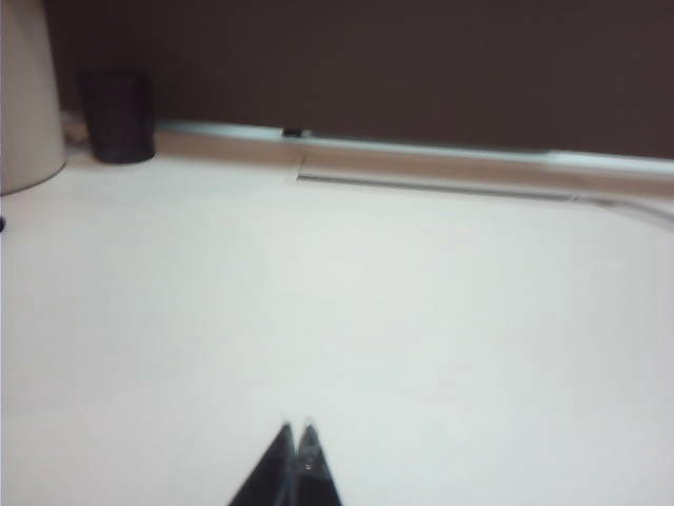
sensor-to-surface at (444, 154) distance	72.2 cm
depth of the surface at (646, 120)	67.0 cm
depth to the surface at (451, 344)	34.9 cm
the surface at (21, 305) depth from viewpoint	35.5 cm
